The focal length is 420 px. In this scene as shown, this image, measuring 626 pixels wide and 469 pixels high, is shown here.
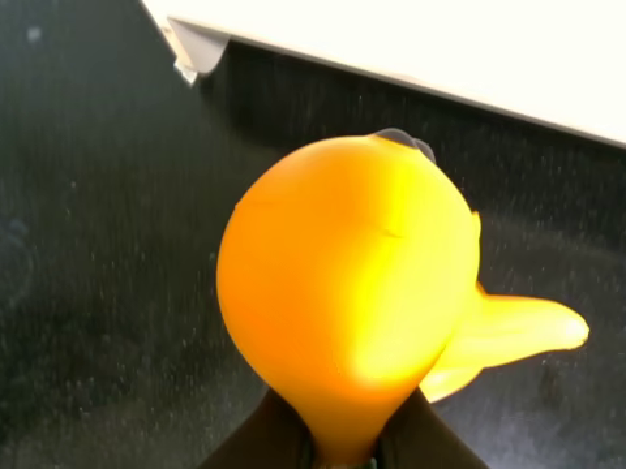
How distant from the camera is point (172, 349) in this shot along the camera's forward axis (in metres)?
0.301

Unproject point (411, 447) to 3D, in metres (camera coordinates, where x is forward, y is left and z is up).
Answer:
(0.063, -0.015, -0.032)

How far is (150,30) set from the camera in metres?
0.390

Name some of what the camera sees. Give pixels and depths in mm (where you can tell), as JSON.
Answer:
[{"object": "orange toy", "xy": [352, 285]}, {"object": "table", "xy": [28, 261], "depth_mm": 333}, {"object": "white shelf", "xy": [497, 65]}]

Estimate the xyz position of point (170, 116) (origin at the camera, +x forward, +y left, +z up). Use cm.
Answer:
(35.9, 12.1, 10.0)

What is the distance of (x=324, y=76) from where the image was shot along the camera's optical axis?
354mm

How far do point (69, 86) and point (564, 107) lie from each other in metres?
0.391

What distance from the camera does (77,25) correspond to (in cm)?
40.0

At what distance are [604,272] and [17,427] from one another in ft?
1.387

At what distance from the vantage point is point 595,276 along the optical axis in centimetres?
28.8

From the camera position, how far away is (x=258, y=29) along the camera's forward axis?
0.258m

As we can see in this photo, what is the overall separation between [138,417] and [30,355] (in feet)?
0.322

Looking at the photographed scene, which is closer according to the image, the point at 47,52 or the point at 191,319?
the point at 191,319

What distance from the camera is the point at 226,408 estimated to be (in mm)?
285

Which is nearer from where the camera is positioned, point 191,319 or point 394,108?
point 191,319

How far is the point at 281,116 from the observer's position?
0.348 meters

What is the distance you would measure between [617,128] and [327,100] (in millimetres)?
203

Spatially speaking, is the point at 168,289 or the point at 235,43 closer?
the point at 168,289
